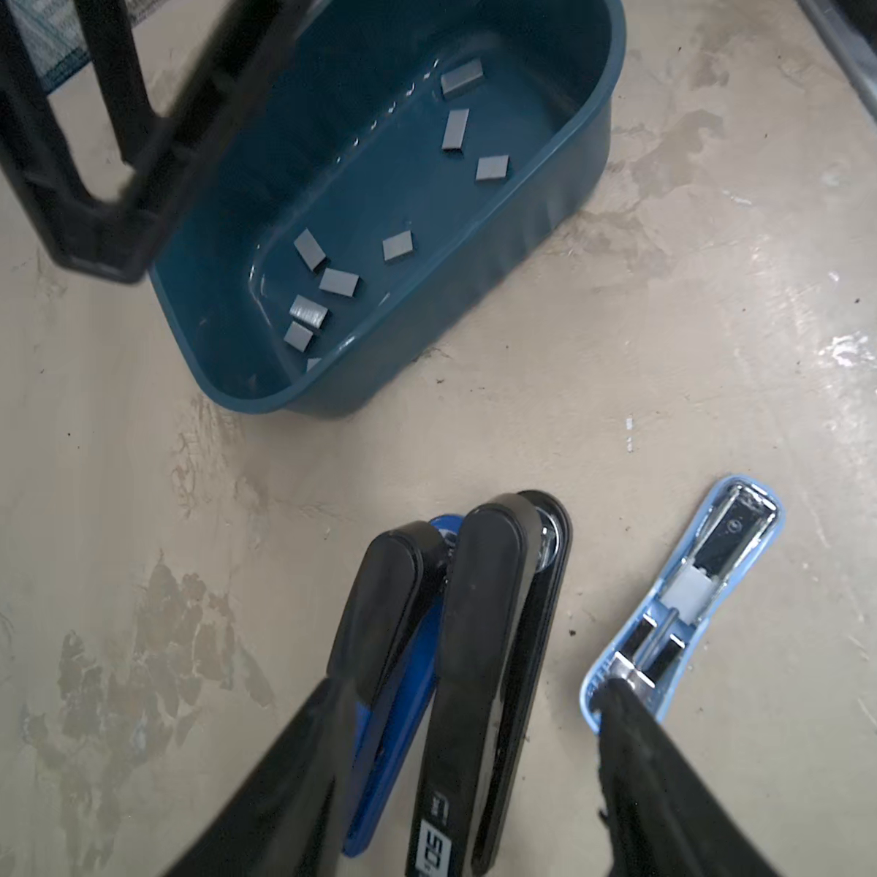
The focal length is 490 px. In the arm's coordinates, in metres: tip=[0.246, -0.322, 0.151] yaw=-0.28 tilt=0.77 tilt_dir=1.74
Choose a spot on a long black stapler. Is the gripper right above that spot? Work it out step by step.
Long black stapler: at (486, 628)
Spot straight below the gripper: (587, 608)
Gap right in the image ≈ -0.026 m
Gap up in the image ≈ 0.000 m
Image right, in the arm's axes = (cos(yaw), sin(yaw)) = (cos(-0.28), sin(-0.28)) = (0.961, -0.276)
Image up, in the arm's axes = (-sin(yaw), cos(yaw)) = (0.276, 0.961)
Move = gap right × image right + gap up × image up = -0.026 × (0.961, -0.276) + 0.000 × (0.276, 0.961) = (-0.025, 0.007) m
Goal = tip + move = (0.246, -0.322) + (-0.025, 0.007) = (0.221, -0.315) m
Length of the move = √((-0.025)² + 0.007²) = 0.026 m
Lined up (within 0.02 m)? 0.026 ≥ 0.02, so no
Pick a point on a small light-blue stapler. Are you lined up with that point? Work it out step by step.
Small light-blue stapler: at (686, 601)
Spot straight below the gripper: (587, 608)
Gap right in the image ≈ 0.041 m
Gap up in the image ≈ 0.006 m
Image right, in the arm's axes = (cos(yaw), sin(yaw)) = (cos(-0.28), sin(-0.28)) = (0.961, -0.276)
Image up, in the arm's axes = (-sin(yaw), cos(yaw)) = (0.276, 0.961)
Move = gap right × image right + gap up × image up = 0.041 × (0.961, -0.276) + 0.006 × (0.276, 0.961) = (0.041, -0.006) m
Goal = tip + move = (0.246, -0.322) + (0.041, -0.006) = (0.287, -0.328) m
Length of the move = √(0.041² + (-0.006)²) = 0.041 m
Lined up (within 0.02 m)? 0.041 ≥ 0.02, so no
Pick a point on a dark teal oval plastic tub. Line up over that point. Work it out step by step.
Dark teal oval plastic tub: at (558, 206)
Spot straight below the gripper: (587, 608)
Gap right in the image ≈ 0.000 m
Gap up in the image ≈ 0.175 m
Image right, in the arm's axes = (cos(yaw), sin(yaw)) = (cos(-0.28), sin(-0.28)) = (0.961, -0.276)
Image up, in the arm's axes = (-sin(yaw), cos(yaw)) = (0.276, 0.961)
Move = gap right × image right + gap up × image up = 0.000 × (0.961, -0.276) + 0.175 × (0.276, 0.961) = (0.048, 0.168) m
Goal = tip + move = (0.246, -0.322) + (0.048, 0.168) = (0.294, -0.154) m
Length of the move = √(0.048² + 0.168²) = 0.175 m
Lined up already (within 0.02 m)? 0.175 ≥ 0.02, so no
